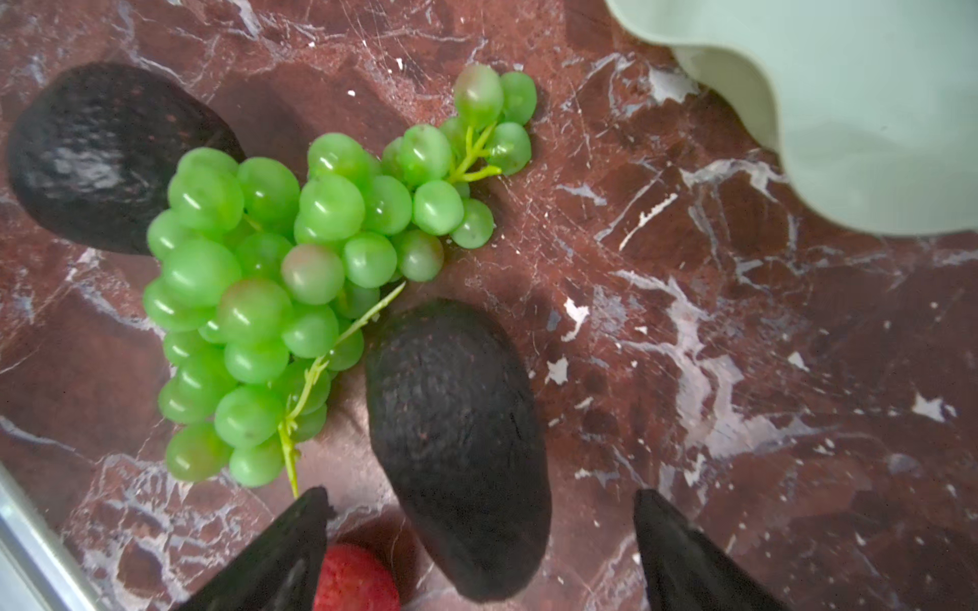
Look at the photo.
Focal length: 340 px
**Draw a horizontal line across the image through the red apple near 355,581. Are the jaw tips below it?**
No.

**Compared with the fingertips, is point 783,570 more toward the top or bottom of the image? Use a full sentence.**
Point 783,570 is nearer the bottom of the image than the fingertips.

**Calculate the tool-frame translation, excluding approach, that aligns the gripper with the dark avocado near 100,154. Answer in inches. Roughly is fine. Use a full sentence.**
To center the dark avocado near 100,154 on the tool axis, the gripper moves 5 inches to the left and 3 inches up.

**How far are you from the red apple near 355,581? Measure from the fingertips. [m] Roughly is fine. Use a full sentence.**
From the fingertips, the distance to the red apple near 355,581 comes to 0.07 metres.

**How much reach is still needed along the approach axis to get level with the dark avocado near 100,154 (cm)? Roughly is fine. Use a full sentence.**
Moving straight along its axis, the tool tip reaches the level of the dark avocado near 100,154 after 6 centimetres.

